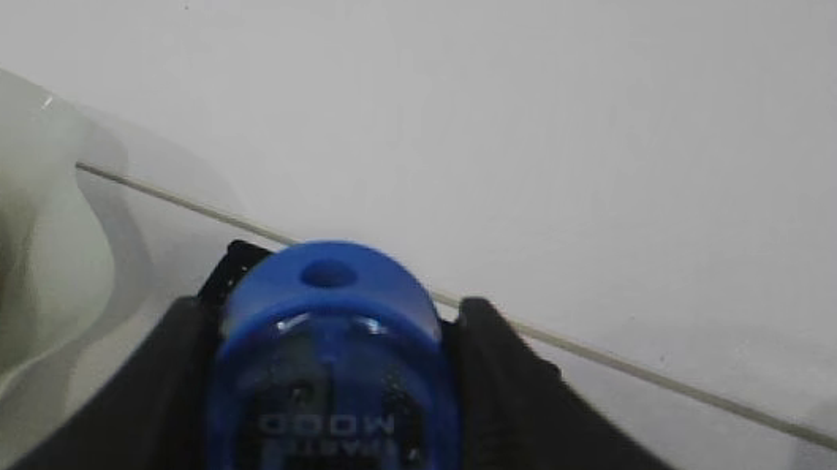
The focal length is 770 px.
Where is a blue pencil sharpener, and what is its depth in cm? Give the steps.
Position in the image: (333, 401)
Edges: (210, 385), (450, 380)
Size in pixels = sqrt((450 - 210)^2 + (385 - 380)^2) = 240 px
True size: about 3.2 cm
Distance from the camera = focal length * true size / size in pixels = 770 * 3.2 / 240 = 10.3 cm
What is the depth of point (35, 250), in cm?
26.1
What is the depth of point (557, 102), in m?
0.354
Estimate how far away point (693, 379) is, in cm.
26.0
